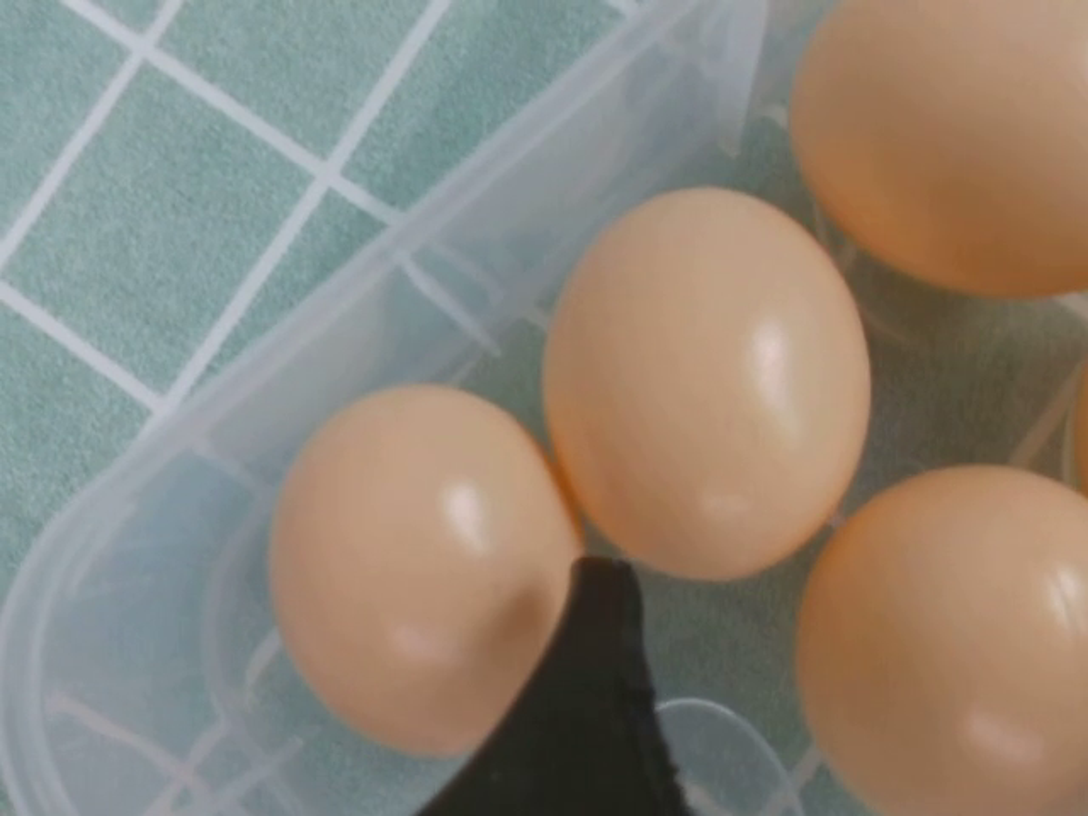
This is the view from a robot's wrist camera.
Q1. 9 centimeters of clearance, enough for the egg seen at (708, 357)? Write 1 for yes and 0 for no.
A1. 1

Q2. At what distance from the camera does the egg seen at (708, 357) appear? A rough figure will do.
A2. 13 centimeters

